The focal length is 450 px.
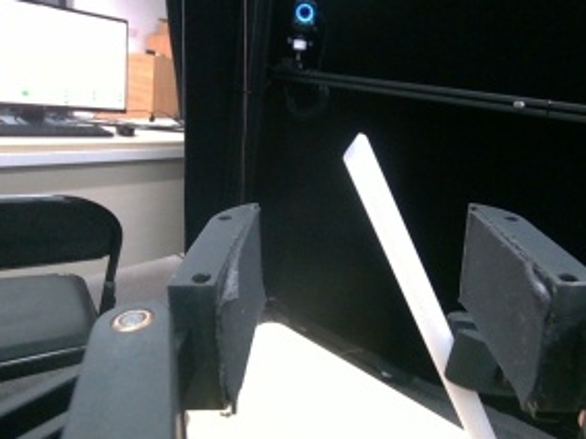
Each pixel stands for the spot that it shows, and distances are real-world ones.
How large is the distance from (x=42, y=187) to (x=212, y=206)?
0.525 m

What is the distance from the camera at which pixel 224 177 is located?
1.588 meters

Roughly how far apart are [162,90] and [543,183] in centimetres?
362.1

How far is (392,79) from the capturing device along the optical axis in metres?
1.294

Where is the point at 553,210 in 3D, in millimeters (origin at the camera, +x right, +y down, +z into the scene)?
(638, -23, 1059)

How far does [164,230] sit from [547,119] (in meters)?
1.391

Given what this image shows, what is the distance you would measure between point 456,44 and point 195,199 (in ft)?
3.101

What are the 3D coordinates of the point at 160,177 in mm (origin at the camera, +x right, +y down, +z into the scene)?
(-498, -161, 1720)

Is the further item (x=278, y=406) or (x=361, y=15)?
(x=361, y=15)

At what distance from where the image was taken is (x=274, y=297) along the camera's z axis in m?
1.809

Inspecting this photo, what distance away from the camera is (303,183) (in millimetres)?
1587

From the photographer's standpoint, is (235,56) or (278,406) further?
(235,56)

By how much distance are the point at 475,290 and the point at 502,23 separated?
1.172 meters

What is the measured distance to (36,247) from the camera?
2.926 ft

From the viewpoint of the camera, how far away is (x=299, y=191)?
1.609 meters

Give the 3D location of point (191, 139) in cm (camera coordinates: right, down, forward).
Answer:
(-32.5, -25.8, 146.0)

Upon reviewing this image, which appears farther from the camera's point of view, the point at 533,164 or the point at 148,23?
the point at 148,23

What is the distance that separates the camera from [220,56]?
56.18 inches

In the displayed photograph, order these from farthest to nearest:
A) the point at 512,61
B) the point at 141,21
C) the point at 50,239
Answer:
1. the point at 141,21
2. the point at 512,61
3. the point at 50,239

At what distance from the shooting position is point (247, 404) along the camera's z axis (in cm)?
54.1

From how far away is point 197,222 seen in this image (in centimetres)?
157.8

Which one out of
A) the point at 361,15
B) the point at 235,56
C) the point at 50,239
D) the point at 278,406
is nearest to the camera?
the point at 278,406

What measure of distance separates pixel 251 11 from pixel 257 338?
1112 millimetres
